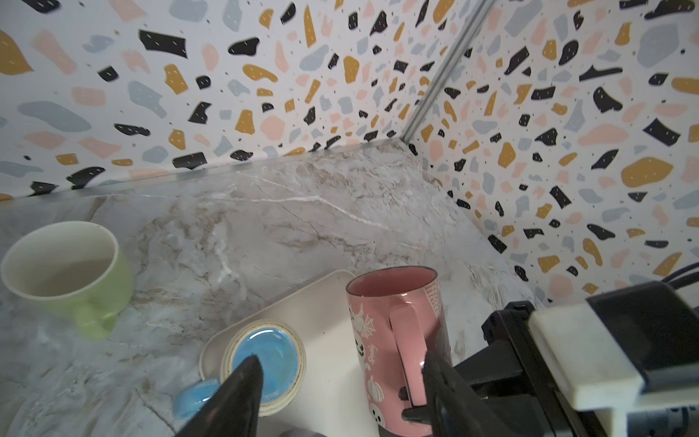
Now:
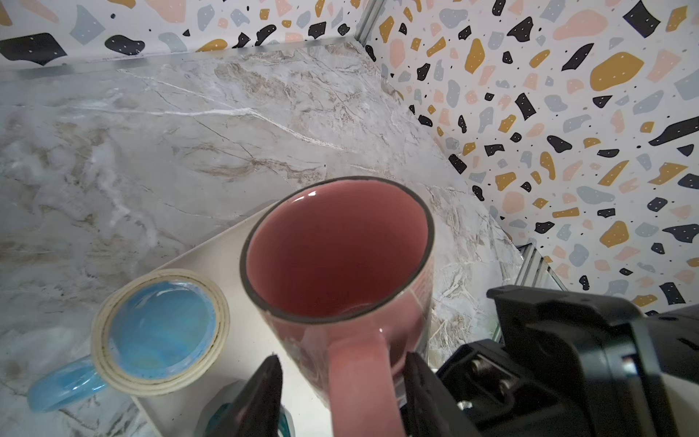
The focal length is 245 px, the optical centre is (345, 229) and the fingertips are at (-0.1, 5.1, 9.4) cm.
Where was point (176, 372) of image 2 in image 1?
[269, 400]
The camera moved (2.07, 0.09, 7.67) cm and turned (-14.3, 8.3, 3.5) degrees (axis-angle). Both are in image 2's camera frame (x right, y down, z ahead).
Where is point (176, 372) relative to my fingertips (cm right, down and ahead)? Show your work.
In image 1: (269, 400)
Lens distortion: small
Without the rotation = (269, 400) rotated by (14.3, -8.3, -3.5) degrees = (249, 332)
Parallax in x = 249 - 176 = 73 px
Pixels from centre = 249 - 345 = -96 px
Depth = (focal length * move right - pixels from centre * move ahead) / parallax = (245 * 2.07 - (-96) * 7.67) / 73 = (507.15 - (-736.32)) / 73 = 1243.47 / 73 = 17.0 cm
Right of the camera: about -11.7 cm
Down from the camera: about 9.2 cm
From the fingertips = (right, down, depth) - fingertips = (-11.7, 9.2, 17.0) - (-0.1, 5.1, 9.4) = (-11.6, 4.1, 7.6) cm
Between the fingers? no
